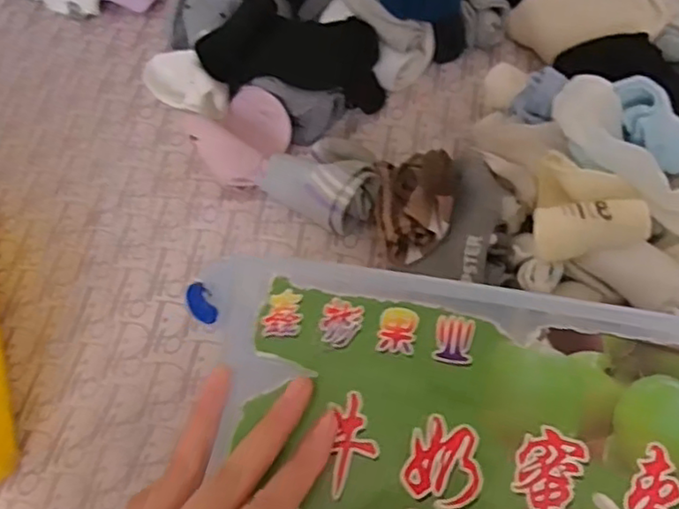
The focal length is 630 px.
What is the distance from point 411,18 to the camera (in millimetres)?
561

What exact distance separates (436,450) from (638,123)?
30.9 centimetres

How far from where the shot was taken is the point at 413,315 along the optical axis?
0.295 meters

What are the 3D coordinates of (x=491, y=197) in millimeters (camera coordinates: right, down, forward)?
(114, -42, 471)

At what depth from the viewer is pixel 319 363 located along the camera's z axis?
293mm

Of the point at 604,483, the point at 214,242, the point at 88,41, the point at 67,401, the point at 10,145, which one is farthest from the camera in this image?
the point at 88,41

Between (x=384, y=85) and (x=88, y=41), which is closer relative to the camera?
(x=384, y=85)

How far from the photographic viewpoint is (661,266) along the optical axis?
472 millimetres

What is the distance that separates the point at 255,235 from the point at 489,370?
12.33 inches

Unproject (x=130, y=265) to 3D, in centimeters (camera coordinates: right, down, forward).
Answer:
(-18.1, 1.1, 54.8)

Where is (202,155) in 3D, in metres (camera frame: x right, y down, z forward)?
(-0.125, -0.090, 0.583)

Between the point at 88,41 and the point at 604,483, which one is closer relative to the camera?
the point at 604,483

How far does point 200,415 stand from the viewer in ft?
0.969

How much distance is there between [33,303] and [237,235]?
7.07 inches

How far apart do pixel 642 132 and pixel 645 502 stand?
293 mm

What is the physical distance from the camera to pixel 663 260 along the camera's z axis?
47.3cm

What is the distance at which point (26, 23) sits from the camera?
702 mm

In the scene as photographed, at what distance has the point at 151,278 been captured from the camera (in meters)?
0.542

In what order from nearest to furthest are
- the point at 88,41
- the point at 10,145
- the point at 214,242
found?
the point at 214,242, the point at 10,145, the point at 88,41

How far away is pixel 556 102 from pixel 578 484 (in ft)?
1.000

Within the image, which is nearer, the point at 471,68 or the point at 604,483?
the point at 604,483

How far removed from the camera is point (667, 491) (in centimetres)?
25.9

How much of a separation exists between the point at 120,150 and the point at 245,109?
125 mm
